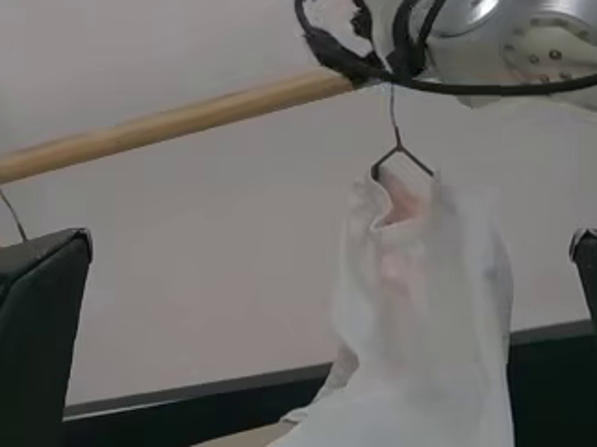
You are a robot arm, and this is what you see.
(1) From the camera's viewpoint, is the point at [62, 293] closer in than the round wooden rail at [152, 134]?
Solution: Yes
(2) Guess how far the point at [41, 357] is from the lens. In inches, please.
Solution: 3.2 in
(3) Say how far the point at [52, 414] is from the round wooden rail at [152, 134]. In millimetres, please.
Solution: 652 mm
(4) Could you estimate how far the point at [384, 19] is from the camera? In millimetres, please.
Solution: 413 mm
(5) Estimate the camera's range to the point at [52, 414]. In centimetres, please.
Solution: 8.3 cm
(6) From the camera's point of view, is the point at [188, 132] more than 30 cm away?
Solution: Yes
